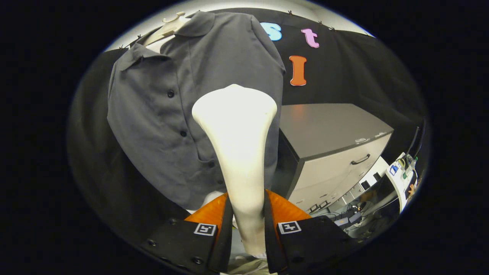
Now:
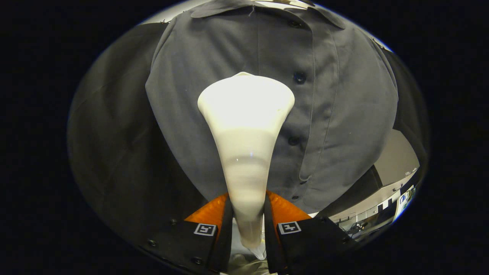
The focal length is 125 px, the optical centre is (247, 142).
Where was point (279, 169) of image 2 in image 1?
[186, 156]
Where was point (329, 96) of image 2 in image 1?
[190, 95]
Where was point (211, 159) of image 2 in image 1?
[145, 157]
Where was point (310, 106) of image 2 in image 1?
[178, 107]
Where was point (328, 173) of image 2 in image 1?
hidden
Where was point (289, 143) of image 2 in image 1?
[180, 135]
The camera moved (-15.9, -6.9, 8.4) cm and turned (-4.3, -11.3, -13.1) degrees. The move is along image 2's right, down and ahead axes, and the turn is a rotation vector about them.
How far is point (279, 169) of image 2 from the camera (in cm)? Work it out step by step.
Match in image 1: (186, 156)
Lens distortion: too large to triangulate
Depth by eye: about 23.1 cm
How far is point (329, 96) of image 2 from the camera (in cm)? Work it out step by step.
Match in image 1: (190, 95)
Lens distortion: too large to triangulate
Depth by eye: about 14.0 cm
